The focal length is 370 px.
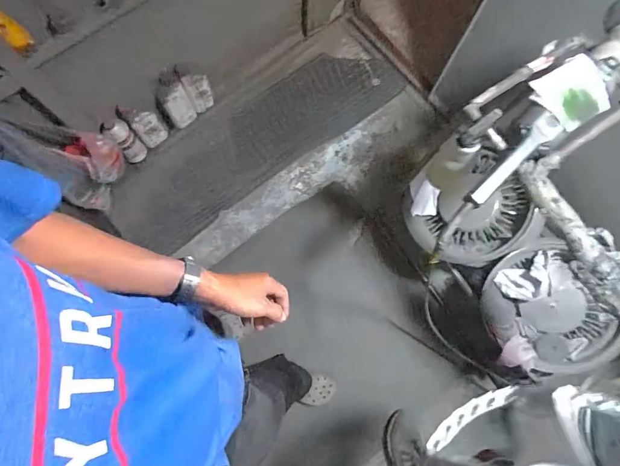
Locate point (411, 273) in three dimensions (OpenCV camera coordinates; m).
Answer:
(0.360, 0.144, 1.326)

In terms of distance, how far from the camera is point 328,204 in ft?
4.699

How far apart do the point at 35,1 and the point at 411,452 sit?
1.507m

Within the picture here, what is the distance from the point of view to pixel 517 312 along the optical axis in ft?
3.630

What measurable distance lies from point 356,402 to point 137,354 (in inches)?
43.01

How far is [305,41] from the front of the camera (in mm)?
1522

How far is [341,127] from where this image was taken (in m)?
1.499

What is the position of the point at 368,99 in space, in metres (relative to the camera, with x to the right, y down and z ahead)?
(0.237, -0.538, 1.509)

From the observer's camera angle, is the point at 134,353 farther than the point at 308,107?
No

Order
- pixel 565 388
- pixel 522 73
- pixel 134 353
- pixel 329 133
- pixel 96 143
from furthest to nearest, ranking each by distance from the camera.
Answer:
pixel 329 133 → pixel 96 143 → pixel 522 73 → pixel 565 388 → pixel 134 353

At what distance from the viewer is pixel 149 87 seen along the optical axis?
4.045 feet

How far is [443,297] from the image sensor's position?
1286 mm

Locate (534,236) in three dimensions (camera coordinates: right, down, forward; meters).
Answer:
(0.696, 0.010, 1.163)

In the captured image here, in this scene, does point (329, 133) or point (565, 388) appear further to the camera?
point (329, 133)

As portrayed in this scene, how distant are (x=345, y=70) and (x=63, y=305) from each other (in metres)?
1.479

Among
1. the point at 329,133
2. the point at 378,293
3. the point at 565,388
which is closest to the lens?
the point at 565,388

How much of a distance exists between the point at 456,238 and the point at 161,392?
39.15 inches

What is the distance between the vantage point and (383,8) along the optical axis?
1.597 m

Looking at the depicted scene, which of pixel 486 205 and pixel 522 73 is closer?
pixel 522 73

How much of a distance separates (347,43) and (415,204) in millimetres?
847

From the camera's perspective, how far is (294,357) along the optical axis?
4.221 feet

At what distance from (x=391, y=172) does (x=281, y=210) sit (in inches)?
17.61

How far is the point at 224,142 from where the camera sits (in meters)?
1.449
